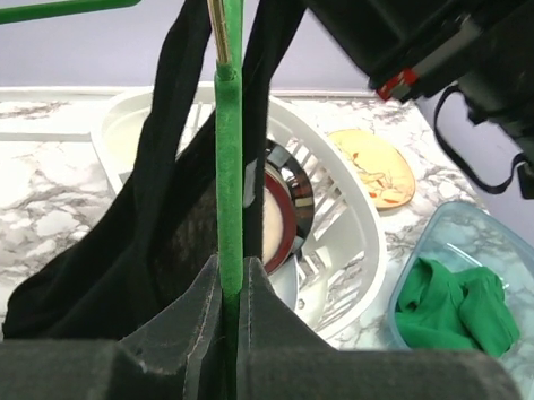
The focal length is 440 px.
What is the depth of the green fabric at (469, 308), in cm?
67.0
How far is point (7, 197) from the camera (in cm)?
63.6
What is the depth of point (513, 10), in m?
0.173
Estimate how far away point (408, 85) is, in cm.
19.9
